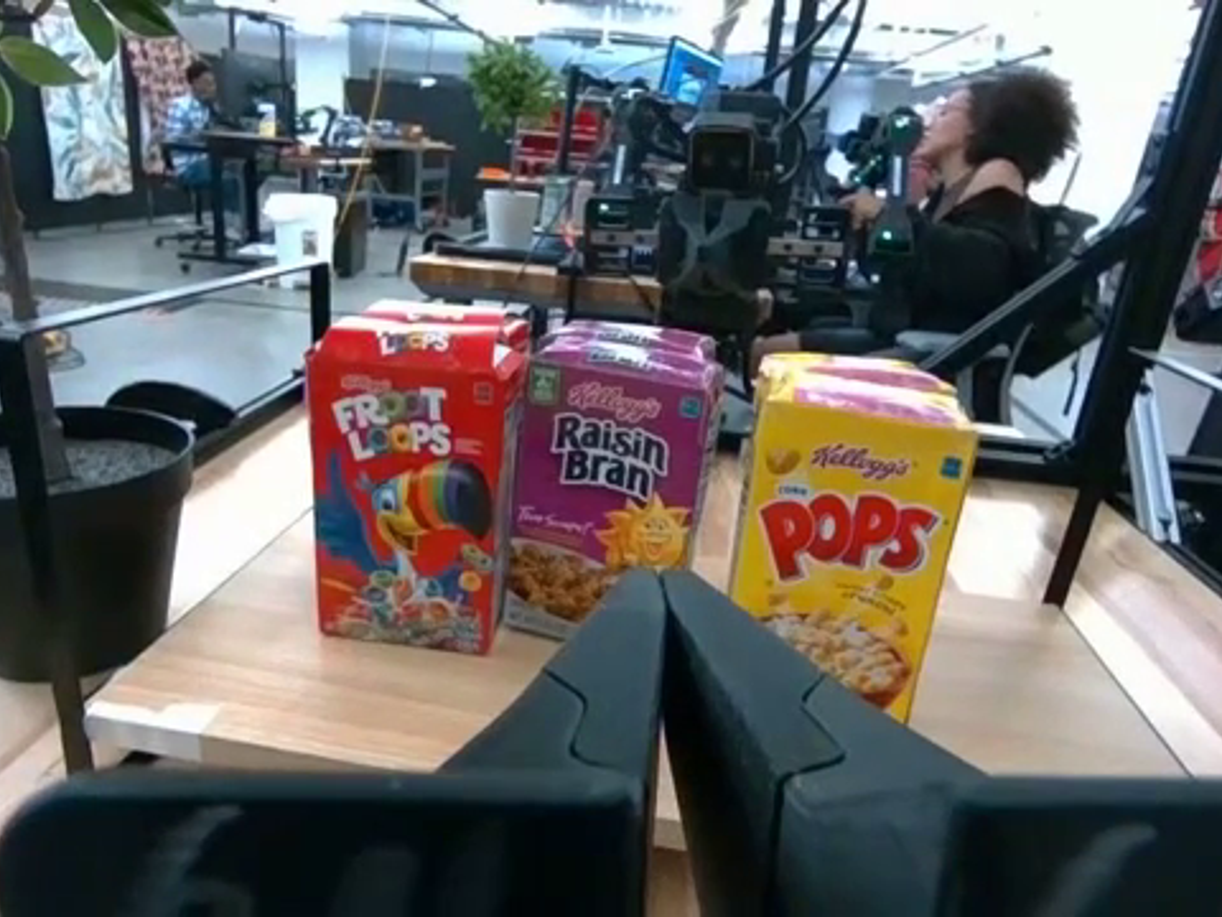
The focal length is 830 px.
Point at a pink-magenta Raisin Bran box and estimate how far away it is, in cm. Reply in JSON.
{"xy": [622, 408], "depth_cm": 31.7}
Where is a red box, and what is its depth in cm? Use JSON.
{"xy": [413, 383], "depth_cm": 30.8}
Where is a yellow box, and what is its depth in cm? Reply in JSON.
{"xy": [859, 459], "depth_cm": 30.5}
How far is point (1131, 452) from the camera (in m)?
0.69
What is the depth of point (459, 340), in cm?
31.1
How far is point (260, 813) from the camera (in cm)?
3.5
